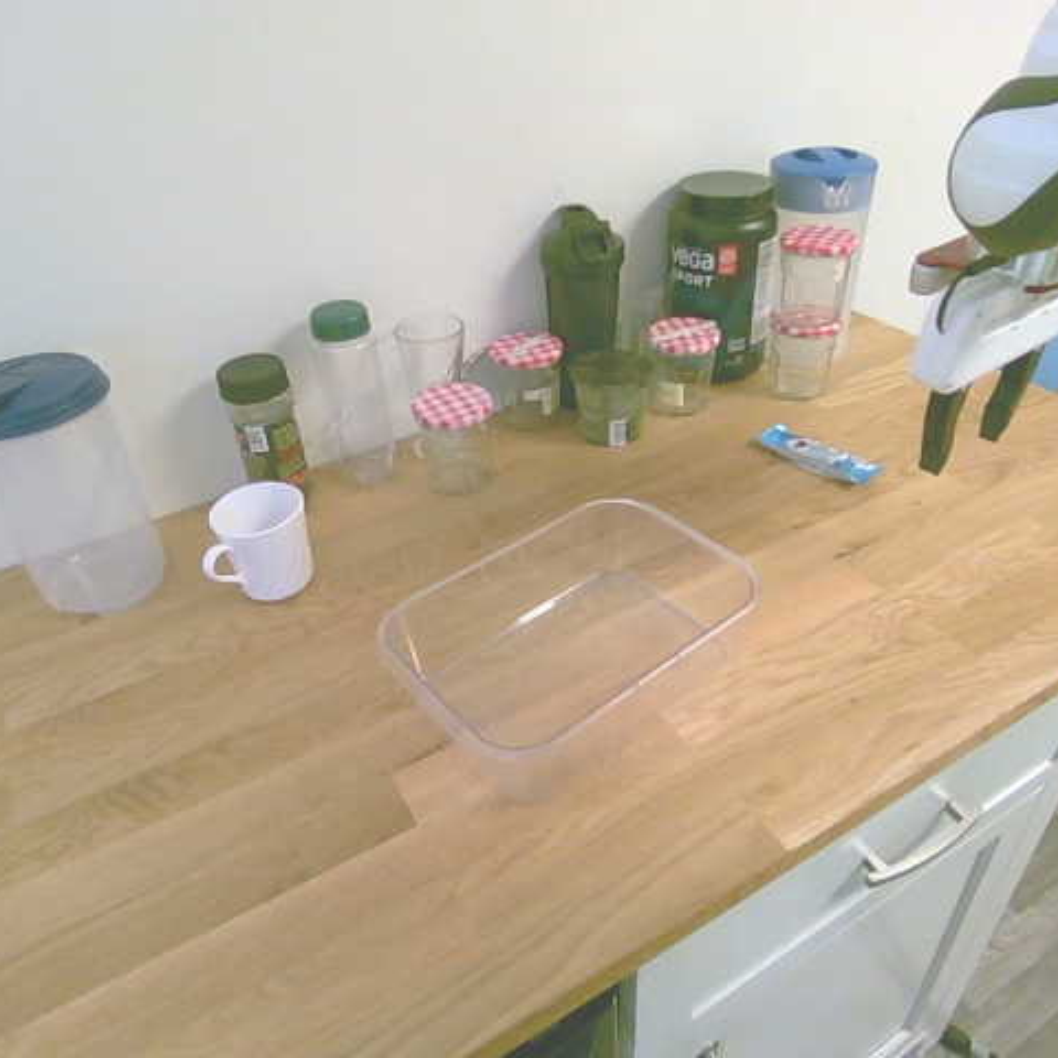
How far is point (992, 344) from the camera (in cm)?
65.5
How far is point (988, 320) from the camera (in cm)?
63.7
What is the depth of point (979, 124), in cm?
51.0
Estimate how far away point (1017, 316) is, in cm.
66.0
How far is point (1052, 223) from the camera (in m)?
0.491
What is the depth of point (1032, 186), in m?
0.482
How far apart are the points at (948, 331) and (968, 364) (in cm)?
3.9
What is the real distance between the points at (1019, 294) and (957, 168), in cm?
15.9
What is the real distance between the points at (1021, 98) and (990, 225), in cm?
6.8
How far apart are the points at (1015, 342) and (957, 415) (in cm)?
6.7
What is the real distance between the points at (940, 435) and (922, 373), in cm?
8.5
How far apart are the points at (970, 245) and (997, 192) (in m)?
0.169
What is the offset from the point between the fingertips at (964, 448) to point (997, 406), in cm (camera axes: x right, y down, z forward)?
3.0, -3.7, 0.2
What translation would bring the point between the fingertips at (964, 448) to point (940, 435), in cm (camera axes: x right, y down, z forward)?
-4.4, -0.7, -4.7
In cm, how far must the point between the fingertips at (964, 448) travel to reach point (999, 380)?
6.5
